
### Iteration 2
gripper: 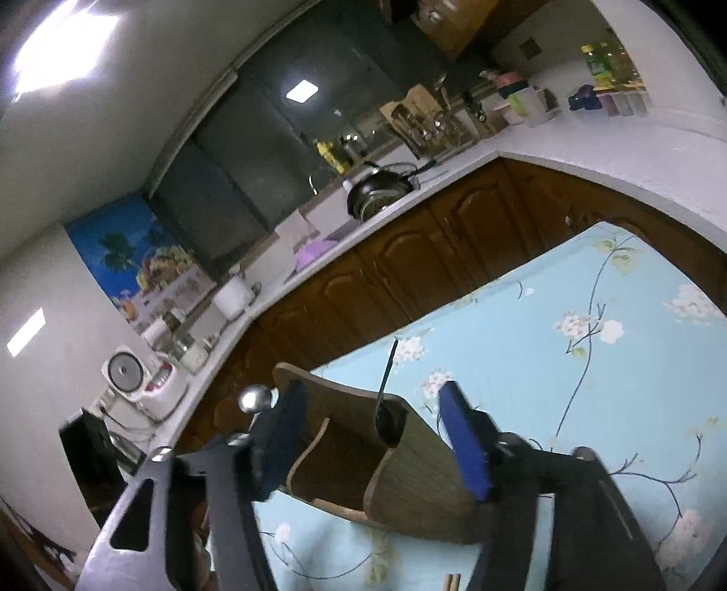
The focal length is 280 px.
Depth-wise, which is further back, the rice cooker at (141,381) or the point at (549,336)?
The rice cooker at (141,381)
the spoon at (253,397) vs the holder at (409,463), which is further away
The spoon
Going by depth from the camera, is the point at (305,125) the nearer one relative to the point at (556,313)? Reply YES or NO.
NO
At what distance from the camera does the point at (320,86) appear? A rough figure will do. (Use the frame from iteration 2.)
About 48 in

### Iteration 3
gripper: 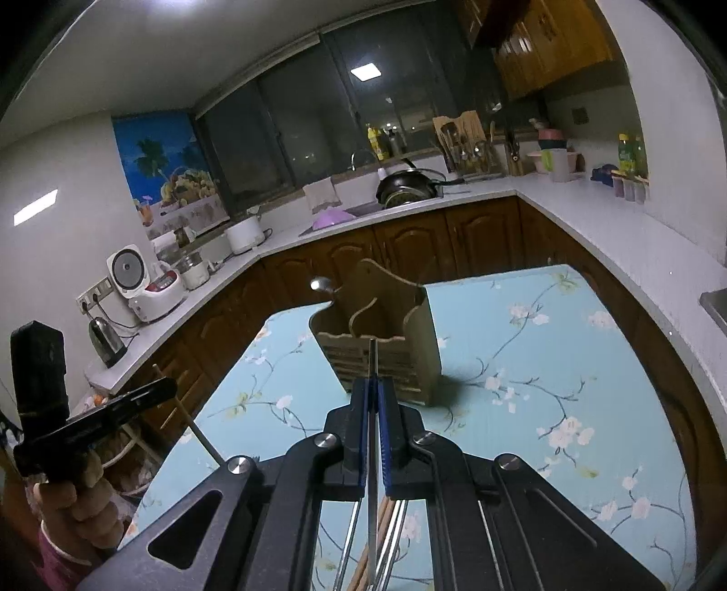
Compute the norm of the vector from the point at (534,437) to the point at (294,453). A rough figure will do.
About 11 in
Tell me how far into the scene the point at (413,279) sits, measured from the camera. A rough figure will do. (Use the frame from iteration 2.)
About 43 in
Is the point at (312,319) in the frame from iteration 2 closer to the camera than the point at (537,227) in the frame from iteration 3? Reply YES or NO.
NO
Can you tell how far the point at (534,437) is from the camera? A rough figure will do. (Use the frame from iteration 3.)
About 9 in
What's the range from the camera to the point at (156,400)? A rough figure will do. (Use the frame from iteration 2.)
About 36 in
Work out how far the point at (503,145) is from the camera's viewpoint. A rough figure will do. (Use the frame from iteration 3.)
About 48 in
